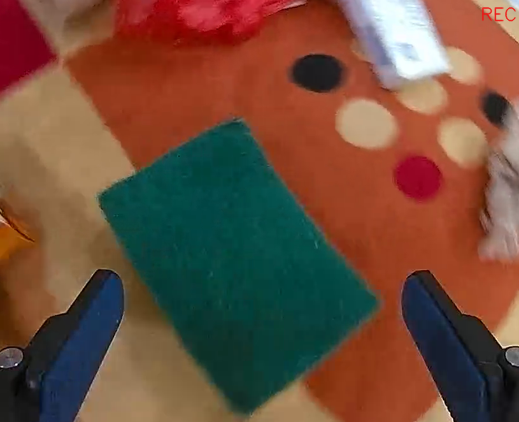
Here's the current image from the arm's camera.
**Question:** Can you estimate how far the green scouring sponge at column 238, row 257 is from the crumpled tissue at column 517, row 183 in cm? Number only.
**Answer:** 14.6

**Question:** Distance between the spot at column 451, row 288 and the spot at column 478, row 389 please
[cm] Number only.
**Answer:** 11.5

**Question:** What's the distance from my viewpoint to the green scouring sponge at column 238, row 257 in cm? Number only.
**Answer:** 13.4

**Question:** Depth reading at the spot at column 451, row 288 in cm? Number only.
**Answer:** 17.3

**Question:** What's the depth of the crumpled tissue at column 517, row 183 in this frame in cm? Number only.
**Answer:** 17.0

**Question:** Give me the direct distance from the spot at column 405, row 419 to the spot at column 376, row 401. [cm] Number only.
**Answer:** 1.8

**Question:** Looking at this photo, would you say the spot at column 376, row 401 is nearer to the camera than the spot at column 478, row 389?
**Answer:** No.

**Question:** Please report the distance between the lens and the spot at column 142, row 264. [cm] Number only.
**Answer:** 13.0

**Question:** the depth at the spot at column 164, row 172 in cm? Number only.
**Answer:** 14.0

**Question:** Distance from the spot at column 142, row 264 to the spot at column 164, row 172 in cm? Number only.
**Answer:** 3.5

